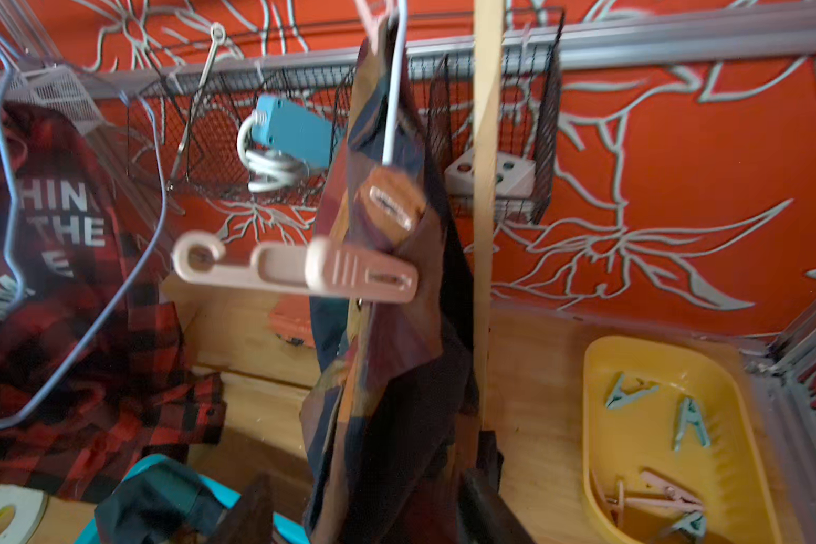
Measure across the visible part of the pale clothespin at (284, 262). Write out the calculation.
True span ~ 7.6 cm
Edge pixels: (172, 251), (417, 276)
Span in the image = sqrt((417 - 172)**2 + (276 - 251)**2) = 246 px
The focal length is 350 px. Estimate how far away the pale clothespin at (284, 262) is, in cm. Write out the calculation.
Depth = focal length * true span / span in the image = 350 * 7.6 / 246 = 10.8 cm
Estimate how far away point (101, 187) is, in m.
0.52
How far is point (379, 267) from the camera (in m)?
0.11
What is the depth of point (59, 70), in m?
0.53
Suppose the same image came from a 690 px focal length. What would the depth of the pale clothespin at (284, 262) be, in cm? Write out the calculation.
Depth = focal length * true span / span in the image = 690 * 7.6 / 246 = 21.3 cm
